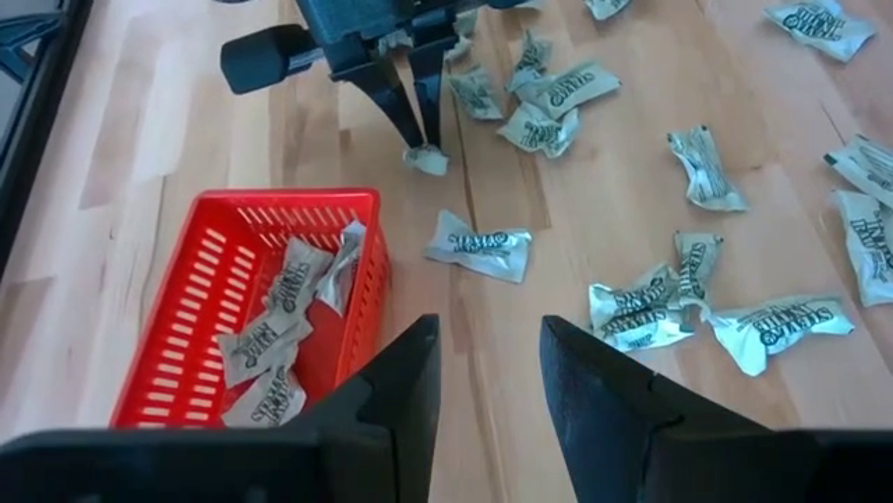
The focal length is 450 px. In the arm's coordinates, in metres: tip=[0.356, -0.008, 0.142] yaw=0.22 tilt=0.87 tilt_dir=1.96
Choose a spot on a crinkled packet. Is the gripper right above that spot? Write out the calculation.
Crinkled packet: pixel (491, 253)
Where the gripper would land: (526, 422)
Offset right in the picture ~ -0.011 m
Offset up in the picture ~ 0.092 m
Picture right, in the arm's axes = (cos(yaw), sin(yaw)) = (cos(0.22), sin(0.22)) = (0.976, 0.218)
Picture up, in the arm's axes = (-sin(yaw), cos(yaw)) = (-0.218, 0.976)
Move = offset right * picture right + offset up * picture up = -0.011 * (0.976, 0.218) + 0.092 * (-0.218, 0.976) = (-0.031, 0.087) m
Target = tip + move = (0.356, -0.008) + (-0.031, 0.087) = (0.325, 0.079) m
Distance to move = sqrt((-0.031)**2 + 0.087**2) = 0.092 m
Lined up (within 0.02 m)? 0.092 >= 0.02, so no
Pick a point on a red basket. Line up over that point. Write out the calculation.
Red basket: pixel (243, 222)
Where the gripper would land: (526, 422)
Offset right in the picture ~ -0.154 m
Offset up in the picture ~ 0.111 m
Picture right, in the arm's axes = (cos(yaw), sin(yaw)) = (cos(0.22), sin(0.22)) = (0.976, 0.218)
Picture up, in the arm's axes = (-sin(yaw), cos(yaw)) = (-0.218, 0.976)
Move = offset right * picture right + offset up * picture up = -0.154 * (0.976, 0.218) + 0.111 * (-0.218, 0.976) = (-0.175, 0.075) m
Target = tip + move = (0.356, -0.008) + (-0.175, 0.075) = (0.181, 0.067) m
Distance to move = sqrt((-0.175)**2 + 0.075**2) = 0.190 m
Already lined up (within 0.02 m)? 0.190 >= 0.02, so no
